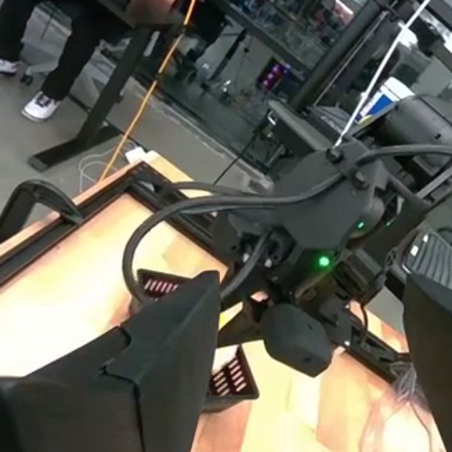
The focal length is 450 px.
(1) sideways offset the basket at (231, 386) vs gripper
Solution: Left by 47mm.
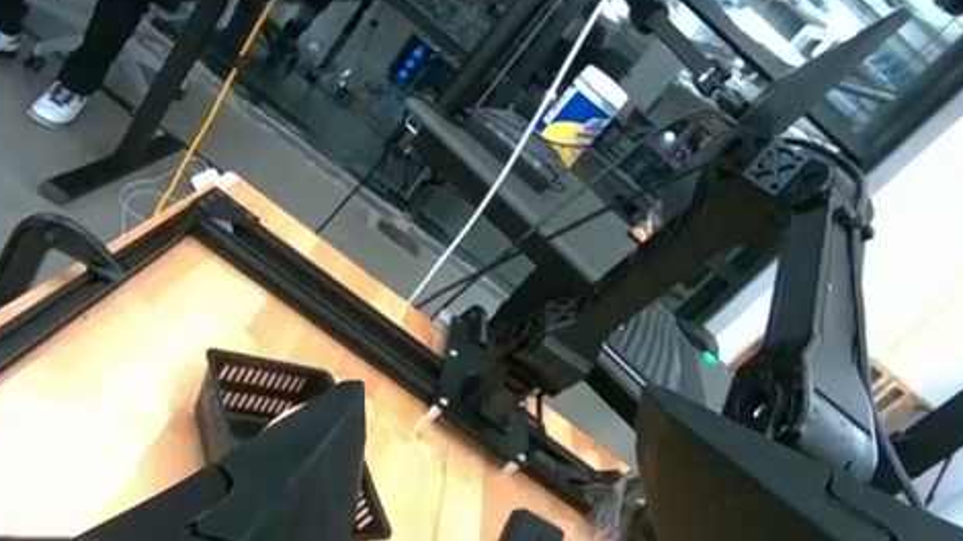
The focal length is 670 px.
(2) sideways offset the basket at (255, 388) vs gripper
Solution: Left by 155mm.
